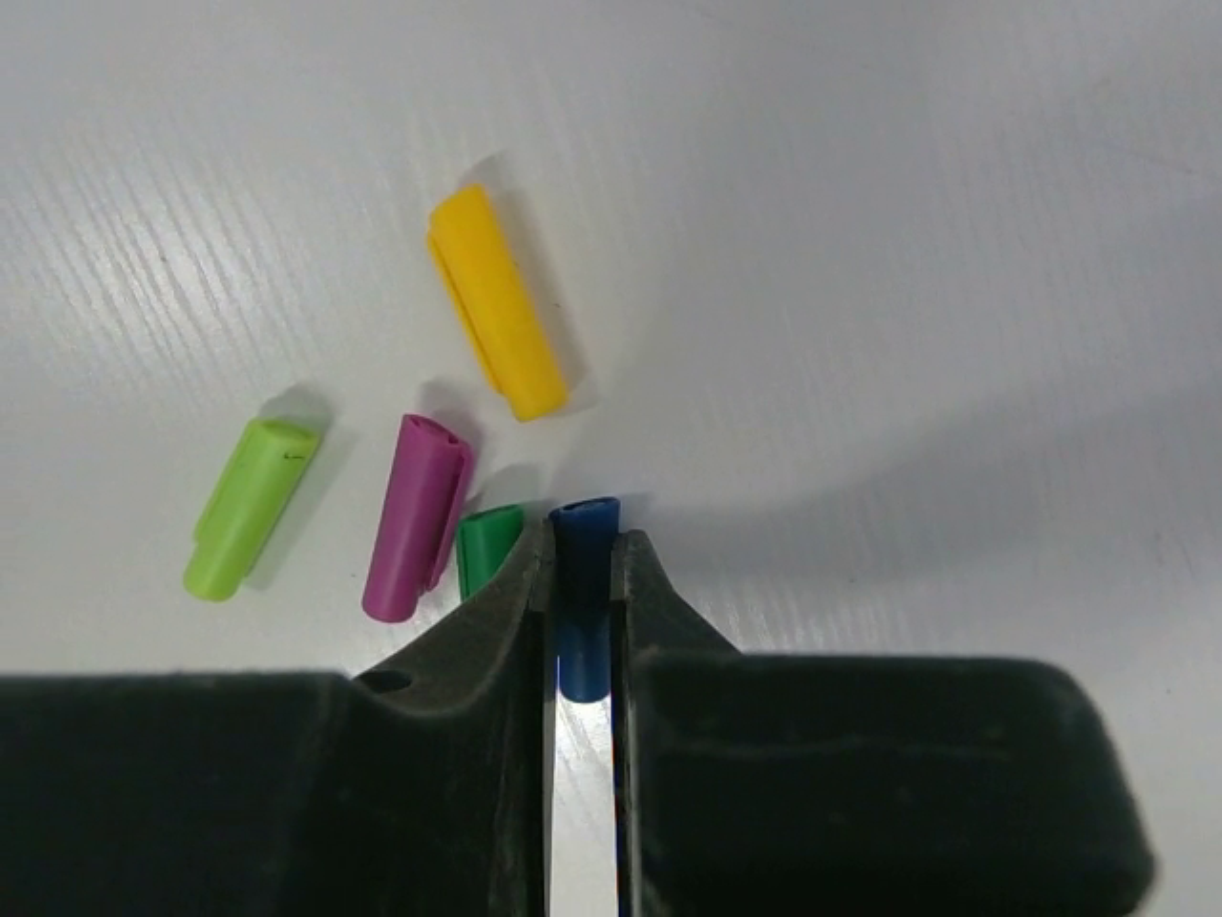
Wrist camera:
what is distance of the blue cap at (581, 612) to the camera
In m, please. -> 0.143 m
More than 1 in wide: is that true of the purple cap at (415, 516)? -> no
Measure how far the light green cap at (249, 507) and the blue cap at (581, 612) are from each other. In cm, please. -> 6.9 cm
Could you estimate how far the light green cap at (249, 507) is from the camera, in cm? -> 14.7 cm
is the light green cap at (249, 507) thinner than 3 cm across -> yes
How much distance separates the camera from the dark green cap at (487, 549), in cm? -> 14.4 cm
